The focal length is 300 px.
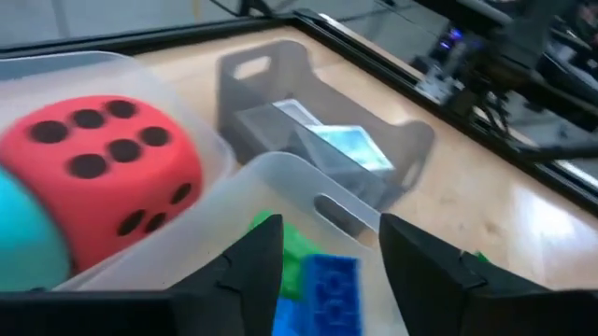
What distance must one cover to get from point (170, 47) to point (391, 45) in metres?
3.19

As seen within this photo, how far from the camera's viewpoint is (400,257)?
0.285 feet

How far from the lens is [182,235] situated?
0.16m

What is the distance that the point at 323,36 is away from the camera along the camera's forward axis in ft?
1.97

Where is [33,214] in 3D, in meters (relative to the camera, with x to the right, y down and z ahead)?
(-0.115, 0.018, 0.129)

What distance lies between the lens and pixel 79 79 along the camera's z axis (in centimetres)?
30.0

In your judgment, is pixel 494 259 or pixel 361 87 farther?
pixel 361 87

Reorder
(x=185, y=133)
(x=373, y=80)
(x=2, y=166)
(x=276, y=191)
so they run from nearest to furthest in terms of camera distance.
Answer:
(x=2, y=166)
(x=185, y=133)
(x=276, y=191)
(x=373, y=80)

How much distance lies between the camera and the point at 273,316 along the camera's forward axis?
8.6cm

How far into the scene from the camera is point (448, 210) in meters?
0.36

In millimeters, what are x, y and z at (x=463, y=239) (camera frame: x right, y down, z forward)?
(182, 76, 337)

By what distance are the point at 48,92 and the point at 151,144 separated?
7.60 inches

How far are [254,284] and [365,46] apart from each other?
645 millimetres

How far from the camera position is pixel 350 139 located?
322mm

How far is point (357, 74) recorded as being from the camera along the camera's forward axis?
56.0cm

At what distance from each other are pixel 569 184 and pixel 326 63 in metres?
0.46

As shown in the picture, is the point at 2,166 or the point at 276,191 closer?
the point at 2,166

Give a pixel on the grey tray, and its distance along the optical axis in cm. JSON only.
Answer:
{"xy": [410, 140], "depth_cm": 32.4}

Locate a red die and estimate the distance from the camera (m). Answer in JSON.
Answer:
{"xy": [103, 177], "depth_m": 0.144}
